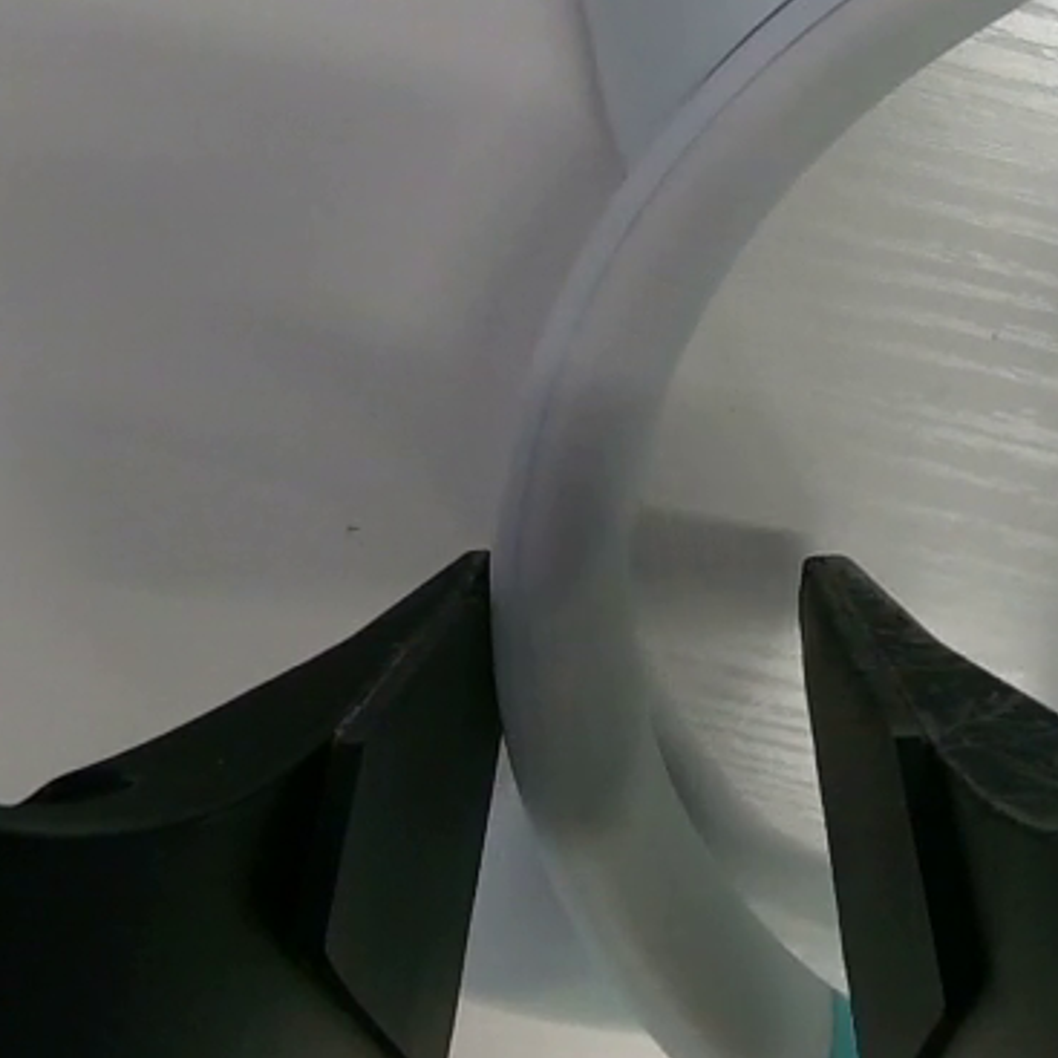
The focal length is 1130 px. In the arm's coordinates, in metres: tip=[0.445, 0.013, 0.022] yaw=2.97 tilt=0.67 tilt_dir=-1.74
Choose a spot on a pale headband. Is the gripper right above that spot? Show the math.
Pale headband: at (592, 465)
Going straight down, the gripper lands at: (654, 567)
Error right in the image ≈ -0.007 m
Error up in the image ≈ 0.017 m
Image right, in the arm's axes = (cos(yaw), sin(yaw)) = (cos(2.97), sin(2.97)) = (-0.985, 0.171)
Image up, in the arm's axes = (-sin(yaw), cos(yaw)) = (-0.171, -0.985)
Move = error right · image right + error up · image up = -0.007 · (-0.985, 0.171) + 0.017 · (-0.171, -0.985) = (0.004, -0.018) m
New position = tip + move = (0.445, 0.013) + (0.004, -0.018) = (0.449, -0.005) m
Length of the move = √(0.004² + (-0.018)²) = 0.018 m
Lined up (within 0.02 m)? 0.018 < 0.02, so yes
